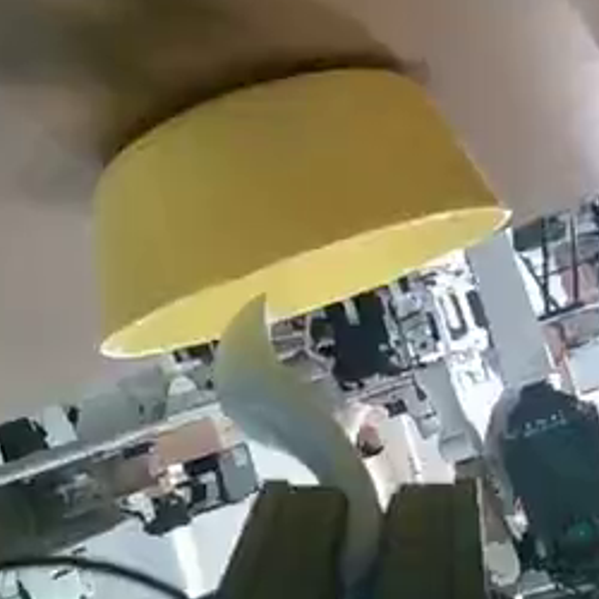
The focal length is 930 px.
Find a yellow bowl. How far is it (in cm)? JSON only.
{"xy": [303, 190], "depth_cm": 21.1}
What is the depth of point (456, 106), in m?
0.31
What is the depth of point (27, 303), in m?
0.39
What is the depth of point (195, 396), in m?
2.53
